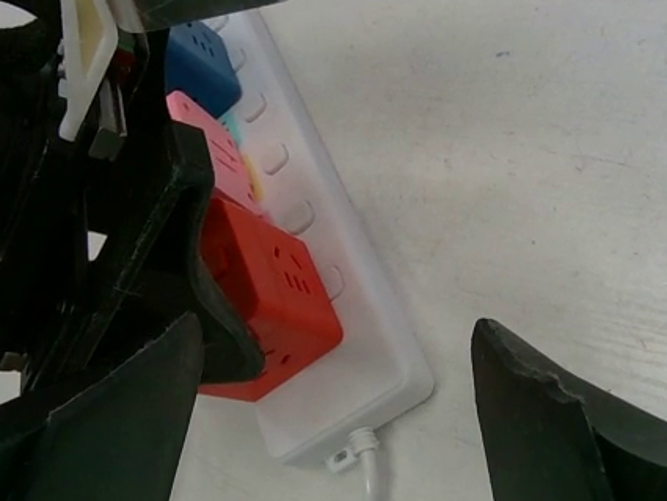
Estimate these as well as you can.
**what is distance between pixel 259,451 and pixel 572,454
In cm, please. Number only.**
25.7

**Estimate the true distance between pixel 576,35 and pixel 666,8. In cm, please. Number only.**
3.9

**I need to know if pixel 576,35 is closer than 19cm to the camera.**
No

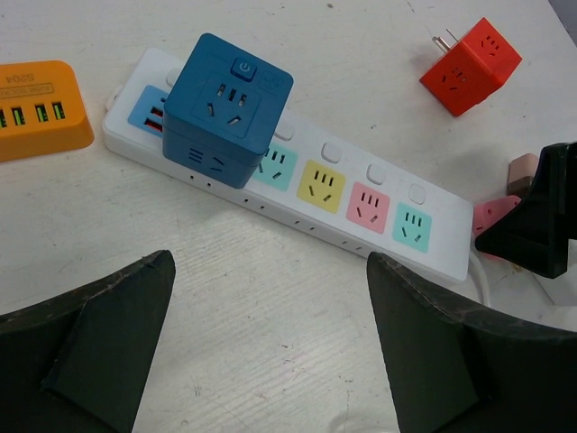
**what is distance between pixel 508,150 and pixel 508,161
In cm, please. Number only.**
1.5

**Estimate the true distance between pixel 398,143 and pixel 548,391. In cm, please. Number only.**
31.9

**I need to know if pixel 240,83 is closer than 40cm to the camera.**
Yes

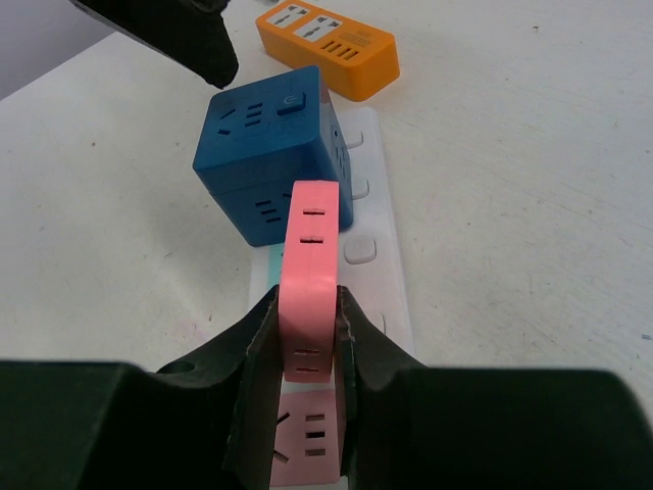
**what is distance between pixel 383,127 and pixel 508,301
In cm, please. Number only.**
16.0

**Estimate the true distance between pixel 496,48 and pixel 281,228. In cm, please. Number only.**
24.2

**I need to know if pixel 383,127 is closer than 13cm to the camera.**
No

